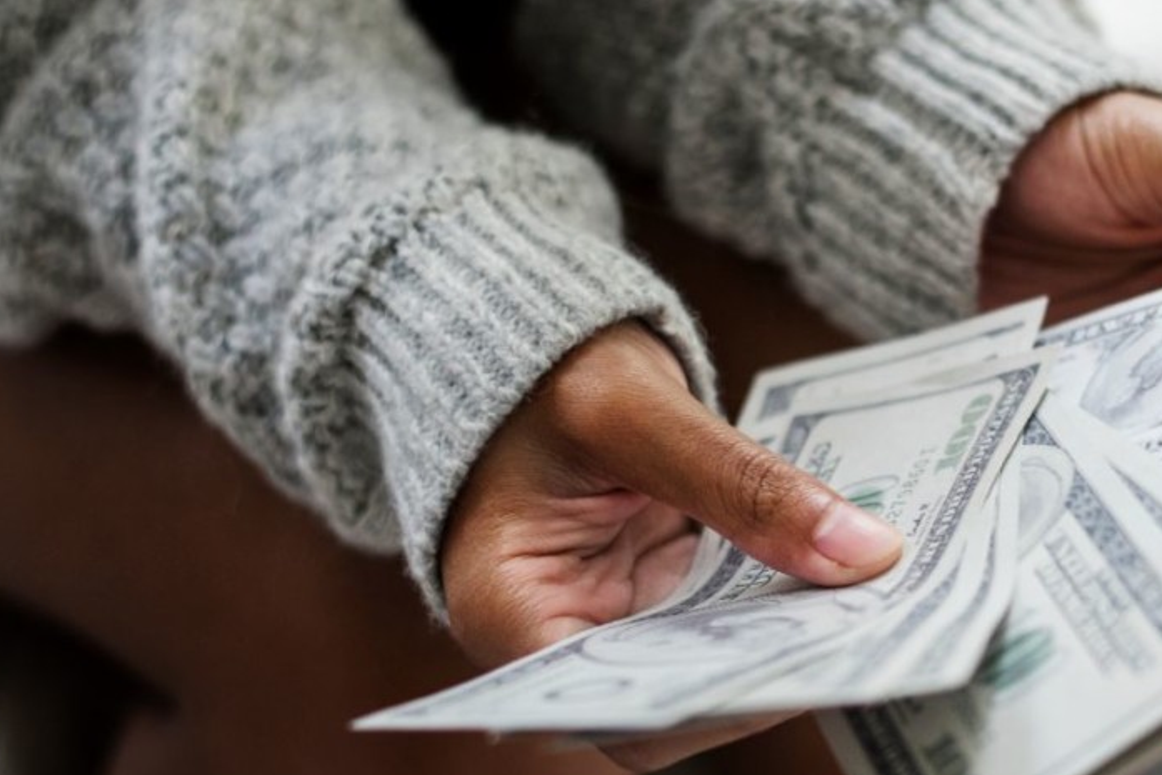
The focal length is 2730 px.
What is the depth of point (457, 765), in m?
0.60
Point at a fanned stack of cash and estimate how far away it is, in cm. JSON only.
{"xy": [1059, 525], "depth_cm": 52.6}
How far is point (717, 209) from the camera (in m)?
0.64
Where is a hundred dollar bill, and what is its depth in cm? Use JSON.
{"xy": [771, 609], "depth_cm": 51.7}
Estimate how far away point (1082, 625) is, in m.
0.51
